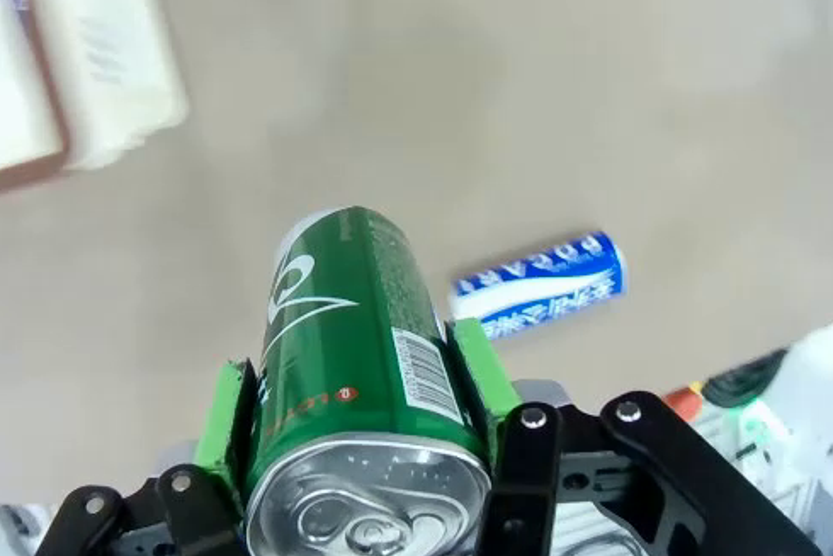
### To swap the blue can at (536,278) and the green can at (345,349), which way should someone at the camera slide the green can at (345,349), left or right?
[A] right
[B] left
[A] right

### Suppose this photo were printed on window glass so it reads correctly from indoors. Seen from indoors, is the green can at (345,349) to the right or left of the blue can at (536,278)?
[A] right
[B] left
[B] left

